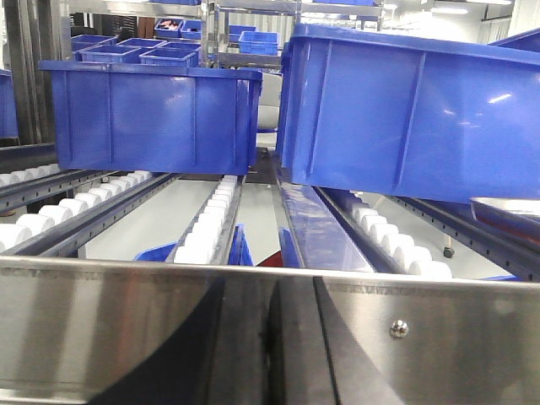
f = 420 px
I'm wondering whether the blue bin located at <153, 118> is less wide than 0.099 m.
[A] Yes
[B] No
B
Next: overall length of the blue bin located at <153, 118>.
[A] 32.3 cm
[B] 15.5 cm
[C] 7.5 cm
A
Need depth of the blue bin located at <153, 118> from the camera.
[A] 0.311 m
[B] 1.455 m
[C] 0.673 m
C
